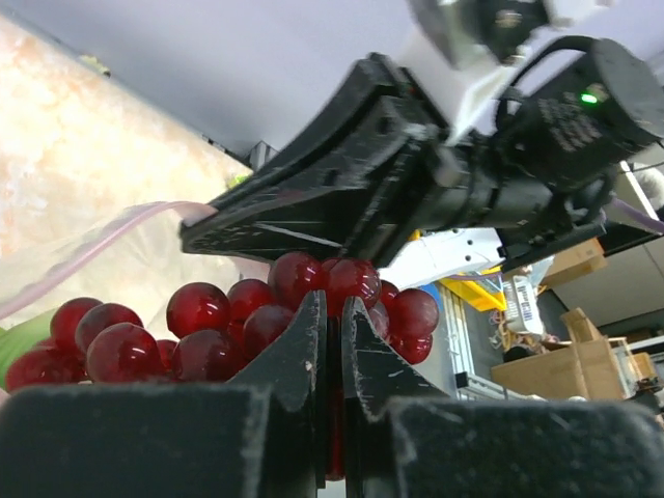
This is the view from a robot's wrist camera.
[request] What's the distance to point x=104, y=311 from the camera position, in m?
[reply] Around 0.152 metres
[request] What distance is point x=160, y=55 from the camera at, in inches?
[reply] Around 24.4 inches
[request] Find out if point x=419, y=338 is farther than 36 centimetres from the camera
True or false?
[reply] False
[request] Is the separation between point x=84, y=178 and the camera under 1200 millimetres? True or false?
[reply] True
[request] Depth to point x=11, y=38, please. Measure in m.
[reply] Around 0.497 metres
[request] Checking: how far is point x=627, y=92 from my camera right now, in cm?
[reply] Around 19.8 centimetres
